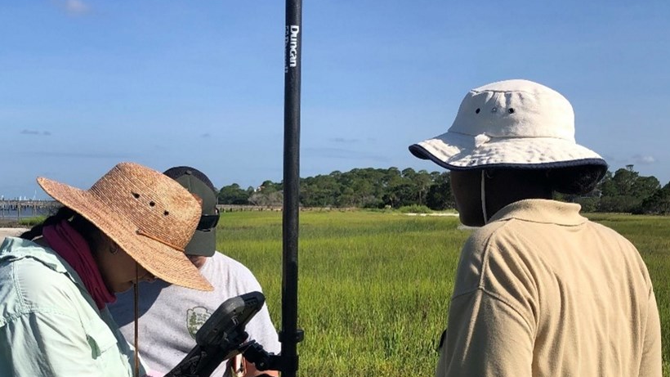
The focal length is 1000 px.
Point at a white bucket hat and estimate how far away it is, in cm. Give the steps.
Location: (509, 132)
Edge pixels: (409, 146), (573, 129)
Size in pixels = sqrt((573 - 409)^2 + (146 - 129)^2) = 165 px
Real size: about 26.4 cm
Depth = focal length * real size / size in pixels = 1000 * 26.4 / 165 = 160.0 cm
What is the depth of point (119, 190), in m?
1.902
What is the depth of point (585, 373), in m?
1.498
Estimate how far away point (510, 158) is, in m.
1.554
